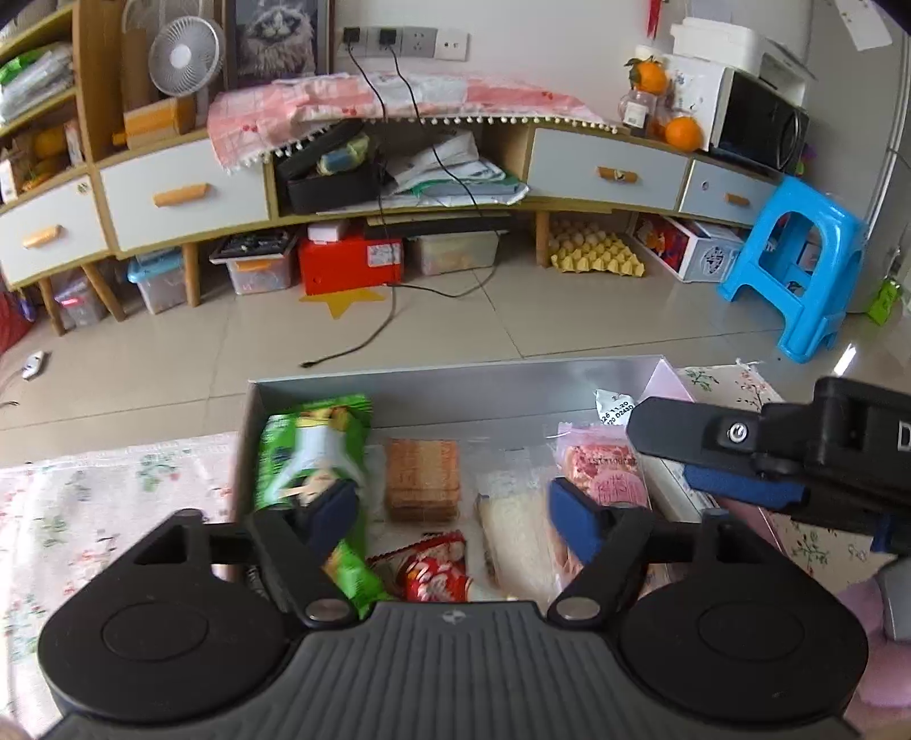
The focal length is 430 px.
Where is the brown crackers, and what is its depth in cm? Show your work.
Position in the image: (421, 481)
Edge pixels: (385, 480), (459, 480)
Apparent span = 459 - 385 = 74 px
Actual span ≈ 3.5 cm
Depth = focal length * actual span / apparent span = 430 * 3.5 / 74 = 20.3 cm
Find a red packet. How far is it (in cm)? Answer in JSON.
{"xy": [435, 569], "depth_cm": 15.4}
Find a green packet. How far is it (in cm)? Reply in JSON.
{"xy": [313, 449], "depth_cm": 17.3}
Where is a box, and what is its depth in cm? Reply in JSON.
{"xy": [455, 392], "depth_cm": 23.2}
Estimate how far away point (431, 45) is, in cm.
78.2
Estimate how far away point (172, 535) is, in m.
0.077
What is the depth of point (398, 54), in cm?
77.4
